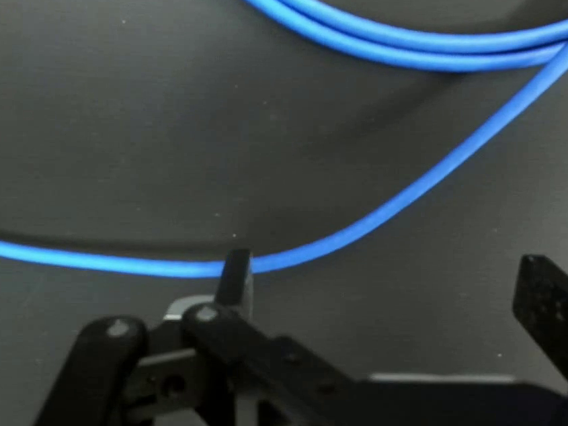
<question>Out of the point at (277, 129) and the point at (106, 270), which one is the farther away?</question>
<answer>The point at (106, 270)</answer>
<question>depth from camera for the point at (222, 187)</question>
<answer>7.8 inches</answer>
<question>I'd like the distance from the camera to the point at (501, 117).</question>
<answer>6.9 inches</answer>
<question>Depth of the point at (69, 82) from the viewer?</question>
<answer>7.0 inches</answer>
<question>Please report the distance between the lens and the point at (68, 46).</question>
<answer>6.7 inches</answer>
